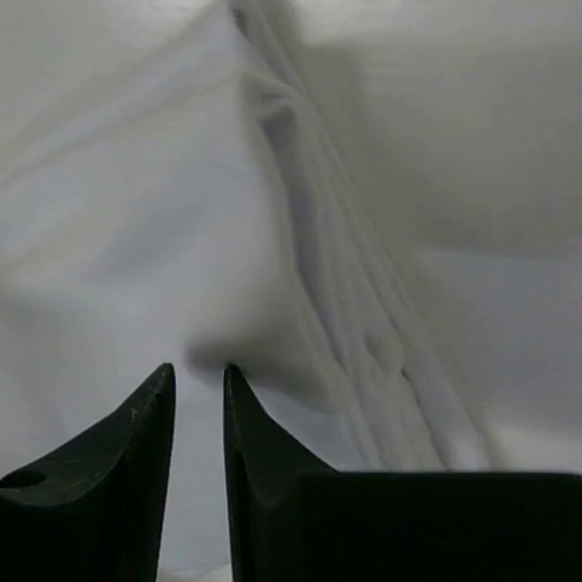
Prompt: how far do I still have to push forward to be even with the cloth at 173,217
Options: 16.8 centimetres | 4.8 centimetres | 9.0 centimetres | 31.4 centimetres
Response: 4.8 centimetres

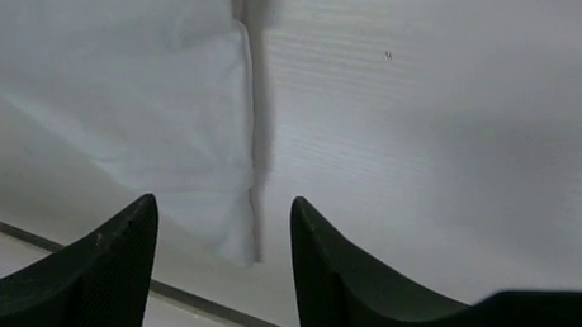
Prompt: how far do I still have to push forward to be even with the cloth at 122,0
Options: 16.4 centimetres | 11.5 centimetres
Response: 16.4 centimetres

